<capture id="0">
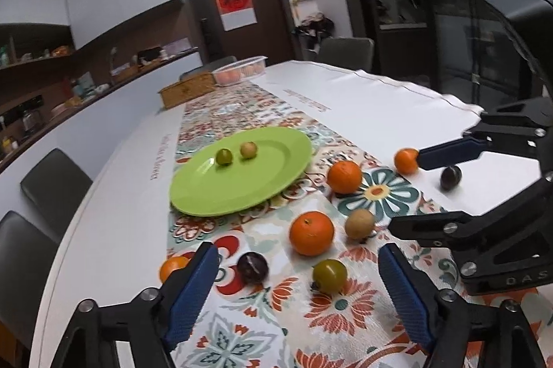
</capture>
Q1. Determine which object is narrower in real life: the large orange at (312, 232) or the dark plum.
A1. The dark plum.

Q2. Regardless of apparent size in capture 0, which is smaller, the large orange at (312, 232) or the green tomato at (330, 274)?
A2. The green tomato.

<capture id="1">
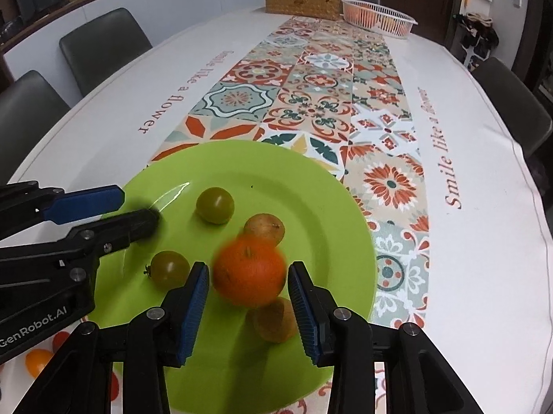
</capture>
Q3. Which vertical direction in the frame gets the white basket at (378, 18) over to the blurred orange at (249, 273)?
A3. Down.

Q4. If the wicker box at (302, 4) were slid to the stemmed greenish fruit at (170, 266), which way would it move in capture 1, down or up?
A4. Down.

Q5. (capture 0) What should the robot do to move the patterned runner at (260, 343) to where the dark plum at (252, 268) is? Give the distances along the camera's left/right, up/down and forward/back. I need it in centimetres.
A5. 1.0 cm left; 5.1 cm up; 3.9 cm forward.

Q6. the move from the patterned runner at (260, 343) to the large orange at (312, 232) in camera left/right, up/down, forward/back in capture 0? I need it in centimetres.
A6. 4.0 cm right; 8.1 cm up; 4.6 cm forward.

